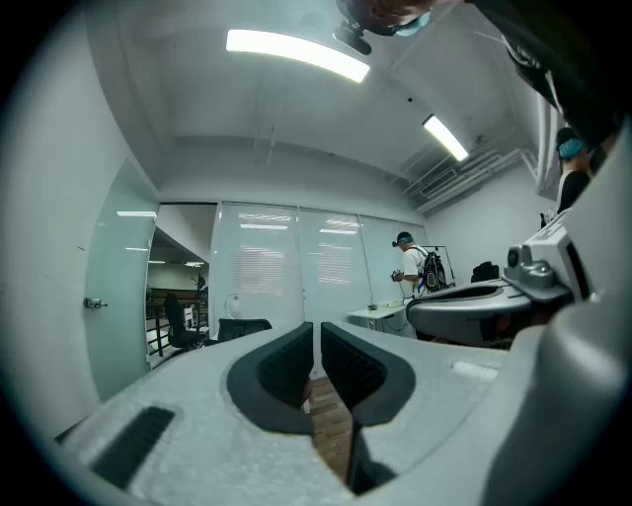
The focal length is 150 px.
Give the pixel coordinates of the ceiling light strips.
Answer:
(296,53)

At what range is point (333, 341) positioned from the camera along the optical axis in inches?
3.48

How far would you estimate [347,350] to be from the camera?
7.4 cm

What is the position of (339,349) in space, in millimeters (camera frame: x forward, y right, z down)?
(81, 14, 59)

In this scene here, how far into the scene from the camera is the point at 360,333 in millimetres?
82

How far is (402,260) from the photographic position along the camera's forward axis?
2755 mm

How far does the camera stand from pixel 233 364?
0.052 m

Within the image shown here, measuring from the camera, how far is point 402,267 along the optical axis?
2.698m

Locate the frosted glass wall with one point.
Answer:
(296, 261)

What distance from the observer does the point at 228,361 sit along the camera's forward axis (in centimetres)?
5.3

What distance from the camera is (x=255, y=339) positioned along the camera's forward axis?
0.246ft

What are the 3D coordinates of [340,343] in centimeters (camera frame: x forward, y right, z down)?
(8.1, 1.5, 5.5)

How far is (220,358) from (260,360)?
0.74 inches
